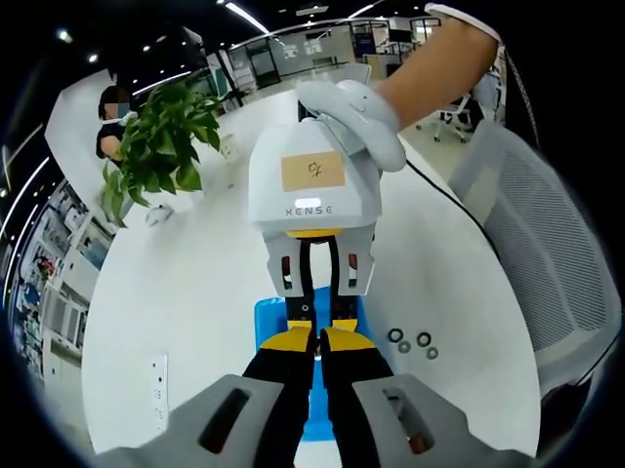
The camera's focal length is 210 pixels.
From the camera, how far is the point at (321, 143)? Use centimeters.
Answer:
Around 8.3cm.
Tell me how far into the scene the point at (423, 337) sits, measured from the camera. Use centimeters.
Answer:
The camera is 20.2cm from the point at (423, 337).
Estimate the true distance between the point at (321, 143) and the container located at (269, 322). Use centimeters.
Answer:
About 21.7cm apart.
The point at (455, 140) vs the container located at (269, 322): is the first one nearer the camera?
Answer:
no
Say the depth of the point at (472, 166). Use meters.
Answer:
It's about 0.286m away.
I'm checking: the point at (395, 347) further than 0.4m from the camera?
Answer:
no
